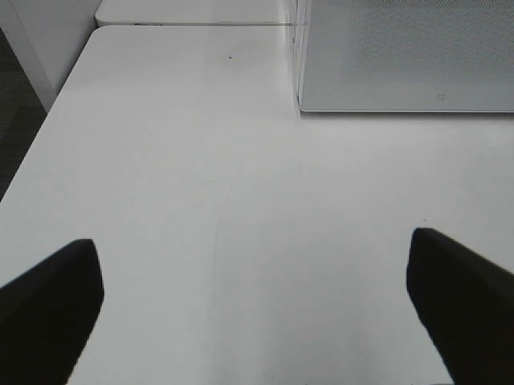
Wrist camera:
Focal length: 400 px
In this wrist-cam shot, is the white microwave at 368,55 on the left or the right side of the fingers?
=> Right.
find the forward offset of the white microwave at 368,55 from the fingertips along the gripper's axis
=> 0.382 metres.
